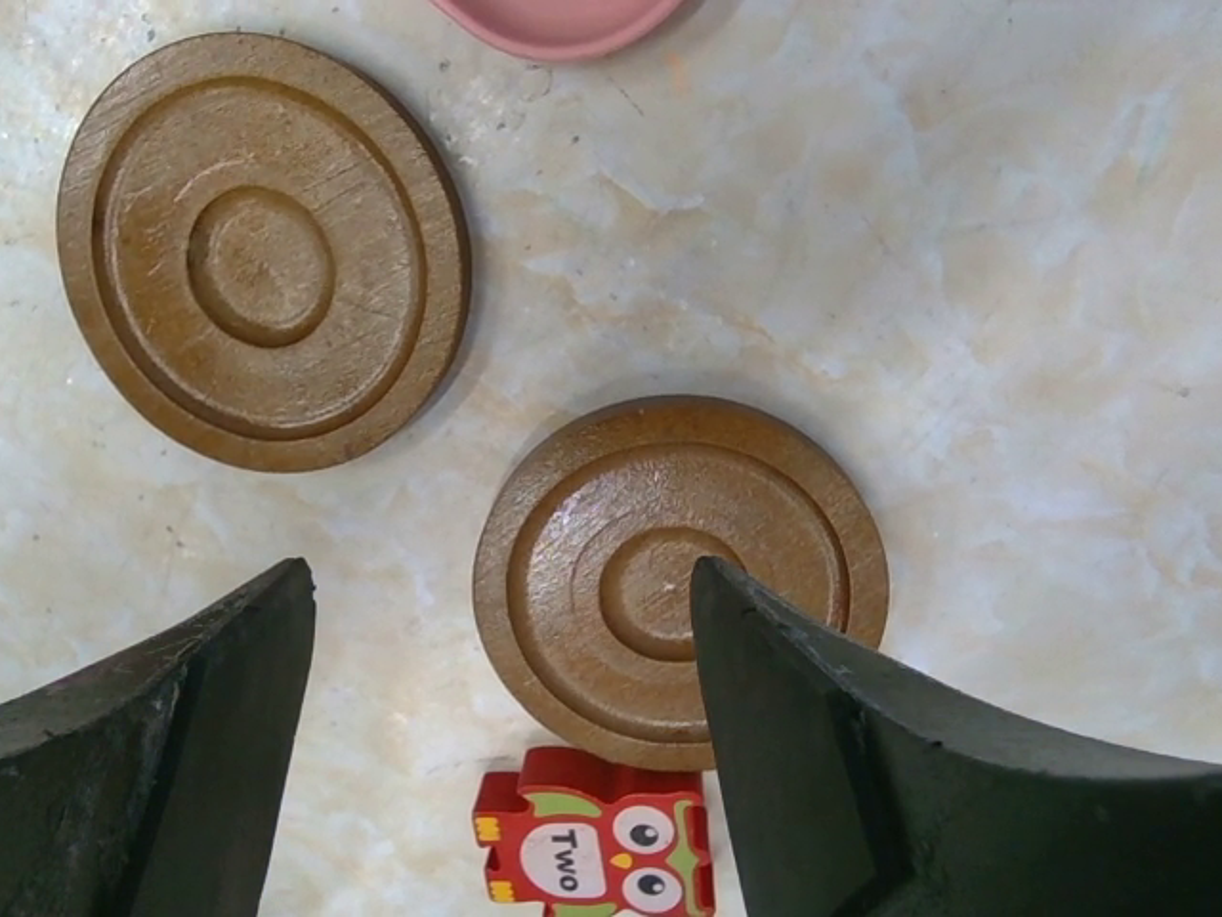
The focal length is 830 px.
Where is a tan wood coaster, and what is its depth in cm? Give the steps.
Position in the image: (262, 230)
Edges: (104, 92), (419, 408)
Size in pixels = sqrt((419 - 104)**2 + (408 - 92)**2) = 446 px
Actual size ~ 11.0 cm
Distance from the camera = focal length * actual size / size in pixels = 830 * 11.0 / 446 = 20.5 cm
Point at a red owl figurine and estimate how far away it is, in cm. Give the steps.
Position in the image: (587, 826)
Edges: (476, 831), (707, 831)
Size in pixels = 707 - 476 = 231 px
Actual size ~ 6.9 cm
Distance from the camera = focal length * actual size / size in pixels = 830 * 6.9 / 231 = 24.8 cm
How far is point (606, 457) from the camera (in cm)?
21.3
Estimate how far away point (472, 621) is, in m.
0.247
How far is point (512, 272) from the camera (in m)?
0.210
